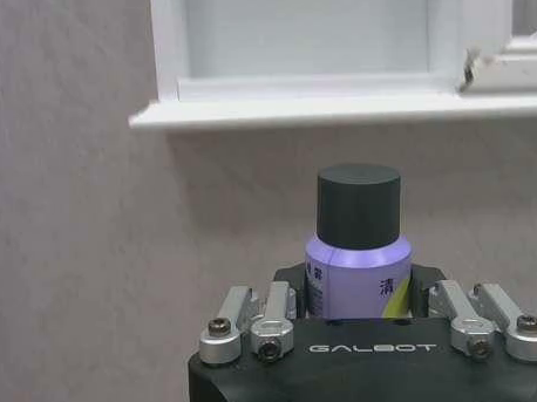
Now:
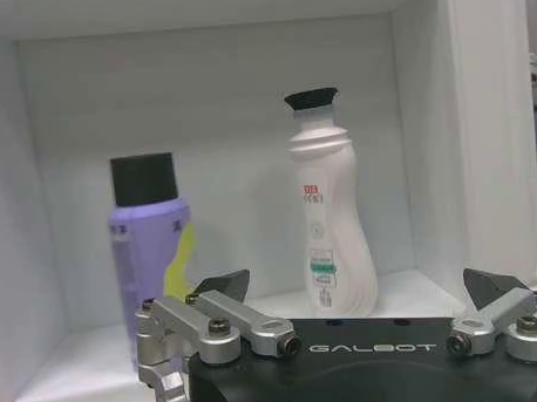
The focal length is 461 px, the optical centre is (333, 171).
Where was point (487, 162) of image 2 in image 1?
out of view
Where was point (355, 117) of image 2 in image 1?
out of view
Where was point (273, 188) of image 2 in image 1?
[335, 9]
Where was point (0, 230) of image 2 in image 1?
out of view
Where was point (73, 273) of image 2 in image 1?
[195, 44]
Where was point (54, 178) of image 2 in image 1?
out of view
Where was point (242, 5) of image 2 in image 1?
out of view
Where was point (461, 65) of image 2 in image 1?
out of view
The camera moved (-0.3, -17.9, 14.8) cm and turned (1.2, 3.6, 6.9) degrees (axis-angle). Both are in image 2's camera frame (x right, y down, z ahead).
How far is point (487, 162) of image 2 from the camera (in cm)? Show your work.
In image 1: out of view, so can't triangulate
Estimated depth: about 27.1 cm
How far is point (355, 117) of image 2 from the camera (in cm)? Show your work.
In image 1: out of view, so can't triangulate
Estimated depth: about 36.3 cm
